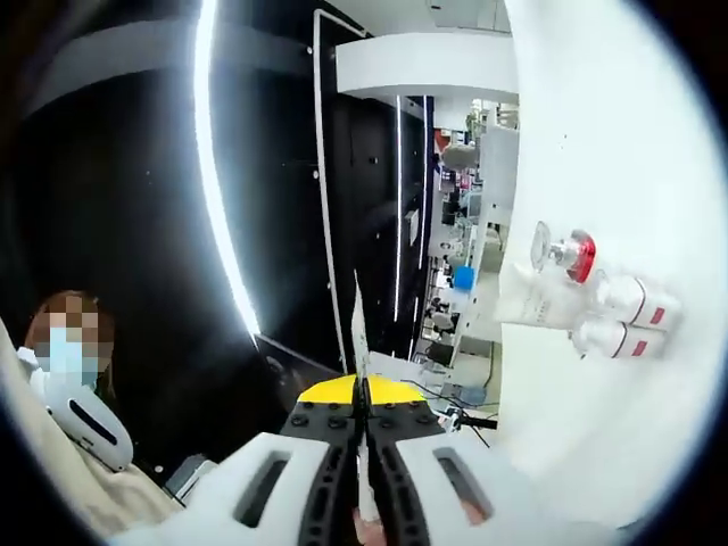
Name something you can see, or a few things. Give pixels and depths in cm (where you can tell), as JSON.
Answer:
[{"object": "table", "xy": [592, 455]}, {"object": "red-capped jar", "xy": [578, 256]}, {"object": "white tube", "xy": [540, 302], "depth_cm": 16.7}]

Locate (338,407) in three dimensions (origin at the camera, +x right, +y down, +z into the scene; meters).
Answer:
(-0.008, 0.048, 0.075)

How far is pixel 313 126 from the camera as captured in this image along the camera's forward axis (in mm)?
2378

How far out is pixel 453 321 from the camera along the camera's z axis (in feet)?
12.589

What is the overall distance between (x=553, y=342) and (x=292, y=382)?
0.739 meters

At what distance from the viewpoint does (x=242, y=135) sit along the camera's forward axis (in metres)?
1.707

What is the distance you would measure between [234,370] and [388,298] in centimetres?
335.4

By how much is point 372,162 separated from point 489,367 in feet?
11.907

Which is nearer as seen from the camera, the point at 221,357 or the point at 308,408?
the point at 308,408

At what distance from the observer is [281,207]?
2.330m

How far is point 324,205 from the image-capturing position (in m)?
2.808

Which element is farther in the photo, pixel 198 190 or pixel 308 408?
pixel 198 190

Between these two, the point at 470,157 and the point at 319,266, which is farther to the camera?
the point at 470,157

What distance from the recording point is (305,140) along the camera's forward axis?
7.709ft

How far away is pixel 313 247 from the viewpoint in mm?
2872

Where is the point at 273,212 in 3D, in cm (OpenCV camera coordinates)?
(-89.8, -60.3, 225.8)

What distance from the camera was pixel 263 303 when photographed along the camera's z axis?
2.391 metres

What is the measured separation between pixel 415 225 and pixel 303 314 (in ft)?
11.290
